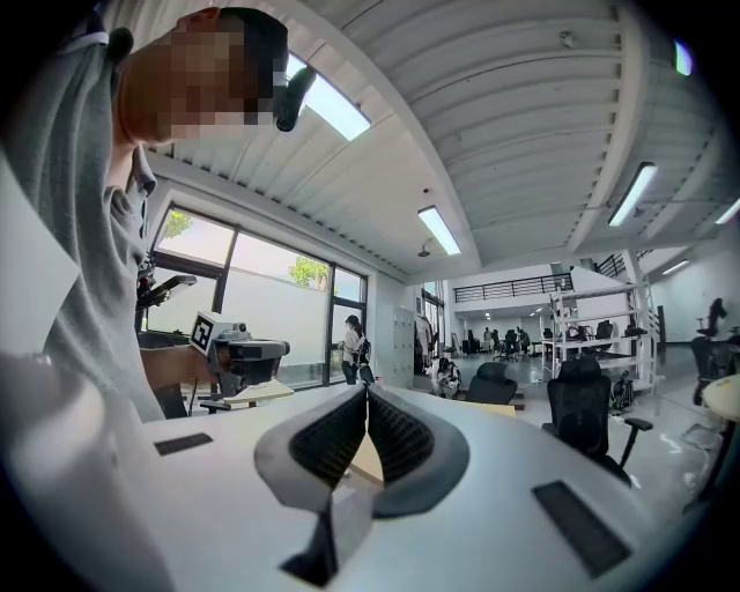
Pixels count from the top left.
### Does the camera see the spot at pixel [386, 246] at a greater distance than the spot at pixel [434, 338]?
no

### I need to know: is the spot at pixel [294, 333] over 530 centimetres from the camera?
no

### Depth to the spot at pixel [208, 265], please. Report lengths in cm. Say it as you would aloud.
one hundred fifty-seven centimetres

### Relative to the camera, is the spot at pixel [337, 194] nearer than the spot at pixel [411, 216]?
yes

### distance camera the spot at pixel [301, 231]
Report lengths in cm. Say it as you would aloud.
two hundred twenty-two centimetres

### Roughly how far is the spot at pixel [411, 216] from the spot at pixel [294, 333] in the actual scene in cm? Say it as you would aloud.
two hundred thirty-one centimetres

